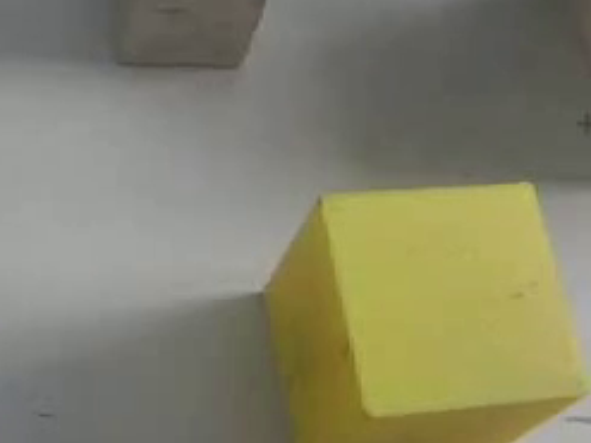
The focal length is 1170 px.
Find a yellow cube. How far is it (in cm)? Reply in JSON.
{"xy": [422, 322], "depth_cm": 28.8}
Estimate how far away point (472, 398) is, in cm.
28.5
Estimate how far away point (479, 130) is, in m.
0.39
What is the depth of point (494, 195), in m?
0.30
